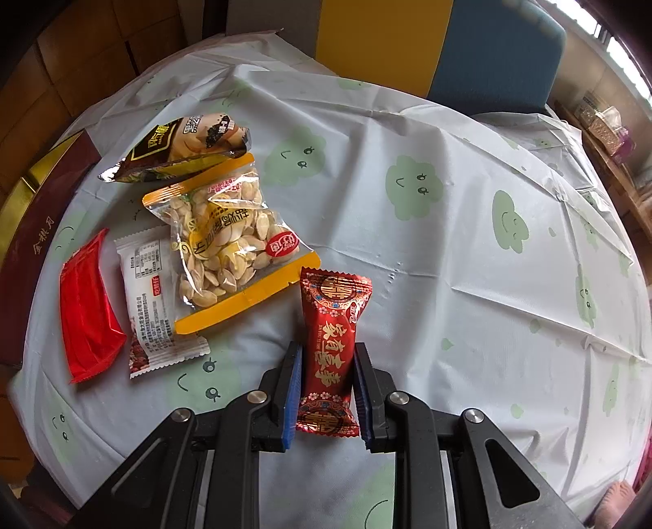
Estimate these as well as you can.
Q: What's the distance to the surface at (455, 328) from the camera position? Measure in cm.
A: 13.1 centimeters.
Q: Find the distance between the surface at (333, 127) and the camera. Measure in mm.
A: I'd estimate 191 millimeters.
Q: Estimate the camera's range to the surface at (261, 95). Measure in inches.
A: About 7.8 inches.
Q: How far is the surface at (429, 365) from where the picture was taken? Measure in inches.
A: Close to 4.8 inches.
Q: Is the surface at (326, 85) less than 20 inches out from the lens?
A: yes
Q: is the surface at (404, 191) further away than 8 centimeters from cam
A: yes
